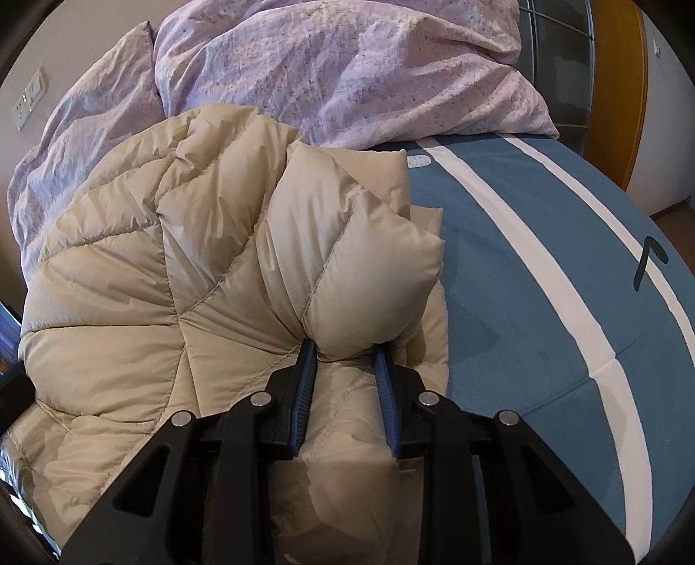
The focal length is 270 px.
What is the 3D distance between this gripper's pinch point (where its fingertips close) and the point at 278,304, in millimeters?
47

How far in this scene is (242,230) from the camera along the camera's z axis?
0.10m

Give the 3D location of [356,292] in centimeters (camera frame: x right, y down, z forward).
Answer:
(0.3, 0.3, 9.0)

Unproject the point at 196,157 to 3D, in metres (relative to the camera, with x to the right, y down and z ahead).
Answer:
(-0.067, -0.055, 0.096)

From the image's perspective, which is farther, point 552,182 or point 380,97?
point 380,97

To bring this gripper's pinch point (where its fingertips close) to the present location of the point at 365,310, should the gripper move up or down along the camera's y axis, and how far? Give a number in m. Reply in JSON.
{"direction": "up", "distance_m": 0.027}

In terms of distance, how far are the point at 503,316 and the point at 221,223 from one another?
0.15 m

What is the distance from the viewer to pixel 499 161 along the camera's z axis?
25.1 centimetres

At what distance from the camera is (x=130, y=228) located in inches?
3.60

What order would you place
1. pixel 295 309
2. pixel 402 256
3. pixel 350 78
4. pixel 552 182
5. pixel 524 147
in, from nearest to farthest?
pixel 402 256 → pixel 295 309 → pixel 552 182 → pixel 350 78 → pixel 524 147

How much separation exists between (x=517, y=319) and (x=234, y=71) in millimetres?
379

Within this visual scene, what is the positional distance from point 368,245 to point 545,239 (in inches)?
6.81

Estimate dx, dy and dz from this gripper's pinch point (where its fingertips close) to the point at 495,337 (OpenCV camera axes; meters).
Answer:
(0.082, -0.006, 0.002)

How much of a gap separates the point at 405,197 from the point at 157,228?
108mm

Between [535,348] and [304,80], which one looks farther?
[304,80]

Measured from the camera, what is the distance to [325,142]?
11.72 inches

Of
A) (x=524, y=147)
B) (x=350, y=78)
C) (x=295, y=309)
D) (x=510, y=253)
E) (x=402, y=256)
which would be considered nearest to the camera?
(x=402, y=256)

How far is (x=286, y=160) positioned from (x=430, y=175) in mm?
191

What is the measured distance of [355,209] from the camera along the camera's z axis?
3.38 inches

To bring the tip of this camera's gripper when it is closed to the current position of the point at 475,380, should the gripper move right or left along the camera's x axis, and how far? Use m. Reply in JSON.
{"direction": "right", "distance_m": 0.065}

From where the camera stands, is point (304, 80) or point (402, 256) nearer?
point (402, 256)

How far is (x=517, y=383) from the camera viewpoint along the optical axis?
0.11 metres

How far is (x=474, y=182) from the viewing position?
0.23 m

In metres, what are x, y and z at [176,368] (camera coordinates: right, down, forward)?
(-0.076, 0.038, 0.097)

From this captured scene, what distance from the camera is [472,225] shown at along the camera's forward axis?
0.19 metres

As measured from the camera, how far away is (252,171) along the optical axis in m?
0.10
